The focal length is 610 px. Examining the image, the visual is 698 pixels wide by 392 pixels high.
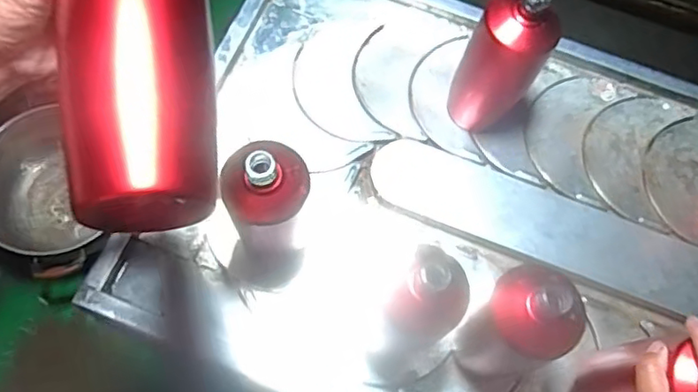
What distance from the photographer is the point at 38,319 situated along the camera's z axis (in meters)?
1.502

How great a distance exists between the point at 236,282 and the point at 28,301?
1073mm

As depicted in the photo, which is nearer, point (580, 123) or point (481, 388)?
point (481, 388)

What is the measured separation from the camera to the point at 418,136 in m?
0.748

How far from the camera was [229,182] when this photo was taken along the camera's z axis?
51.5 centimetres

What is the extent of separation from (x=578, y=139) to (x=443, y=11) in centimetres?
24.3

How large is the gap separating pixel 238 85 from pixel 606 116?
1.529ft

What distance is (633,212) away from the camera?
0.719 m

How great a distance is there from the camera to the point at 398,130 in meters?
0.748

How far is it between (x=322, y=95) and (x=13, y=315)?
3.767ft

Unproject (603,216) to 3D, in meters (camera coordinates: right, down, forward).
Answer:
(0.297, 0.024, 0.709)

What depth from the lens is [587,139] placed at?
75.5cm

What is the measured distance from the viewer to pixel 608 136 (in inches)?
29.88

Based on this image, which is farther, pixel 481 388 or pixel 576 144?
pixel 576 144

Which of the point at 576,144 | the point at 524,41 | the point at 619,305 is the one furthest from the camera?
the point at 576,144

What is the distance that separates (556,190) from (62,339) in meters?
1.234

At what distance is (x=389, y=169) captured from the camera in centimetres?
72.6

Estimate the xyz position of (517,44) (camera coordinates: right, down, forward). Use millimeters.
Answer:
(171, -154, 618)

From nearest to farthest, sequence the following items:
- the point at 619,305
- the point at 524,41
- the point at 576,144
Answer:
the point at 524,41, the point at 619,305, the point at 576,144

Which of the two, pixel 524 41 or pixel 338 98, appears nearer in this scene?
pixel 524 41

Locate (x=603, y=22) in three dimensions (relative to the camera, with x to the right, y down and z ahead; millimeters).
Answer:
(694, -472, 1658)

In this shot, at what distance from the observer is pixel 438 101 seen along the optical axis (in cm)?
76.7

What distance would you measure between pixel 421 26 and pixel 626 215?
350mm
